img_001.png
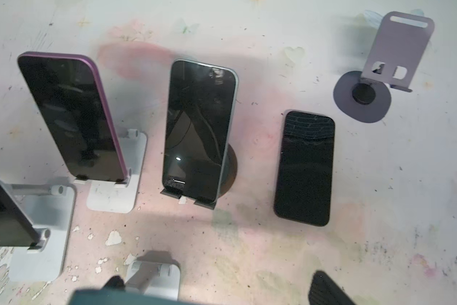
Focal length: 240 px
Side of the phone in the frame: right.
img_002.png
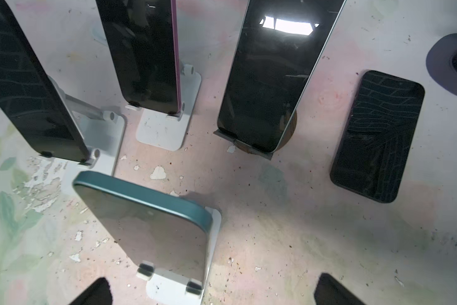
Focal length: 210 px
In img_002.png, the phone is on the right.
